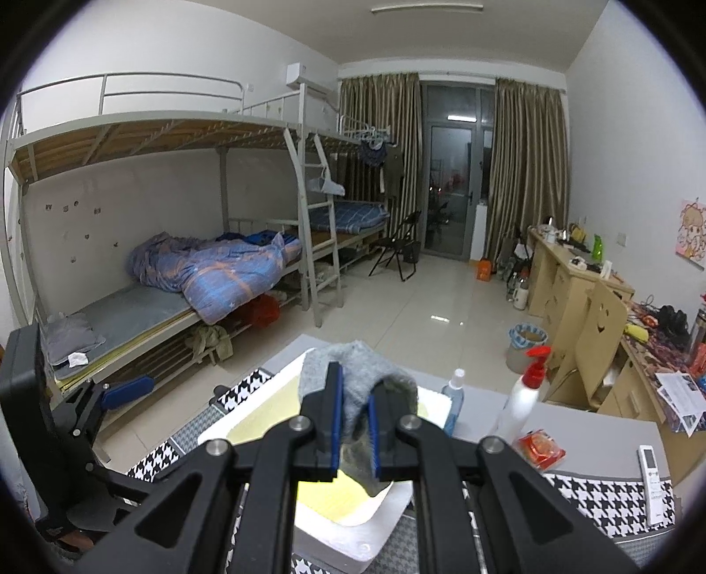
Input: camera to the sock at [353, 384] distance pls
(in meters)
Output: approx. 0.11 metres
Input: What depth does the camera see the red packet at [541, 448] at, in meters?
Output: approx. 0.30 metres
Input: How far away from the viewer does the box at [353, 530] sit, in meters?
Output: approx. 0.13 metres
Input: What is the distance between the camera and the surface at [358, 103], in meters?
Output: approx. 3.27 metres
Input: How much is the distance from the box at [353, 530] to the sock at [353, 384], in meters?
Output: approx. 0.12 metres
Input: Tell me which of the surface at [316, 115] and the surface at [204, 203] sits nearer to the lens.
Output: the surface at [204, 203]
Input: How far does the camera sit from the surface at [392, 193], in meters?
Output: approx. 3.40 metres
